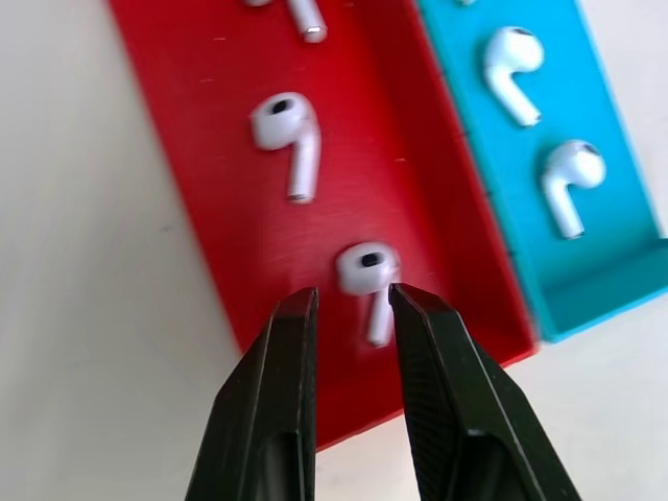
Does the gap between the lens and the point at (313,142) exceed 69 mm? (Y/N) Y
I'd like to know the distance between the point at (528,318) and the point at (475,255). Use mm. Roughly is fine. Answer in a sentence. The distance is about 25 mm.
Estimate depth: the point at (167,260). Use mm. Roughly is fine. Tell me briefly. Looks like 132 mm.
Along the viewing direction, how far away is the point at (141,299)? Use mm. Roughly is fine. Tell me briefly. Roughly 129 mm.
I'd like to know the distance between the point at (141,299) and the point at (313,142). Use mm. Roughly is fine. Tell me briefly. Estimated: 75 mm.
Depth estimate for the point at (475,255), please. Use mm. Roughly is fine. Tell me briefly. Roughly 131 mm from the viewpoint.
